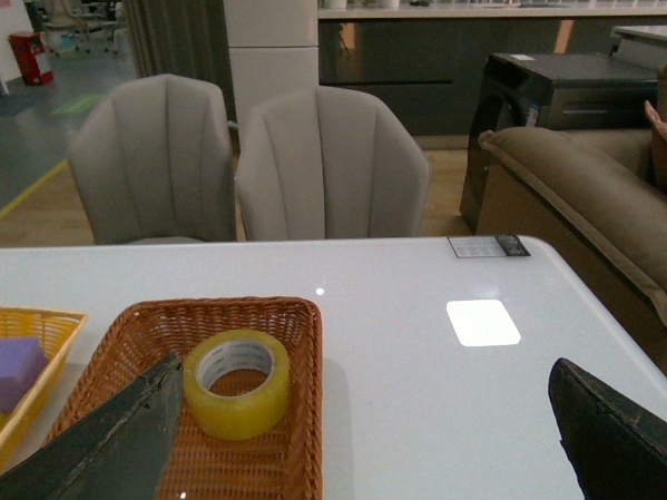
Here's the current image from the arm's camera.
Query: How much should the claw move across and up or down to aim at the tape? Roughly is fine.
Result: Slide 9 centimetres left and 28 centimetres down.
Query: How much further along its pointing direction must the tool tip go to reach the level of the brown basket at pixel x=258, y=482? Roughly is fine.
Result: 18 centimetres from the fingertips.
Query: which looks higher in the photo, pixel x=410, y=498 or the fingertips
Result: The fingertips are higher in the photo.
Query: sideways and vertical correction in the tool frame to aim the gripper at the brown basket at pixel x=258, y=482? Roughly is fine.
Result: It's 8 centimetres left and 31 centimetres down.
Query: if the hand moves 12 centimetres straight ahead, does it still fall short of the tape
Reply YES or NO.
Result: YES
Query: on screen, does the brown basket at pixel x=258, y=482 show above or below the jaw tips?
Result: The brown basket at pixel x=258, y=482 appears below the jaw tips in the frame.
